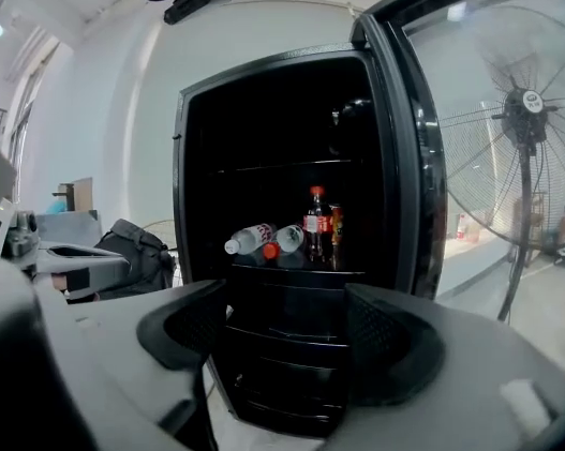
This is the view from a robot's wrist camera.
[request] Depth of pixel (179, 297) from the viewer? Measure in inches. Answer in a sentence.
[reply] Its depth is about 2.5 inches.
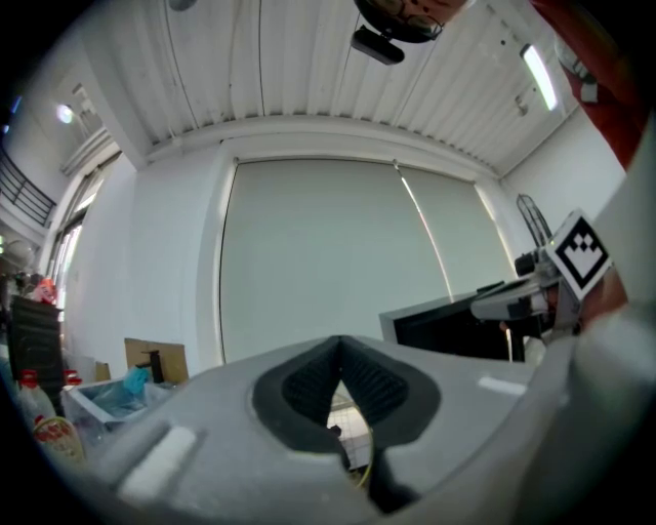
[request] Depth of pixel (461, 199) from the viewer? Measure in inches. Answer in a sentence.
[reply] Its depth is about 68.3 inches.
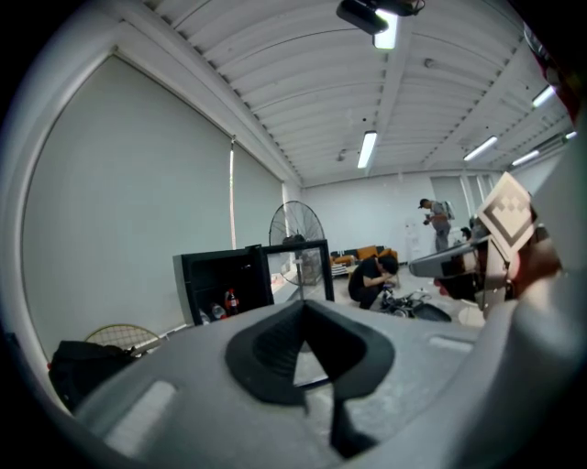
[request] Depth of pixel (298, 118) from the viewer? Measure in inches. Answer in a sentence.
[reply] Its depth is about 73.0 inches.
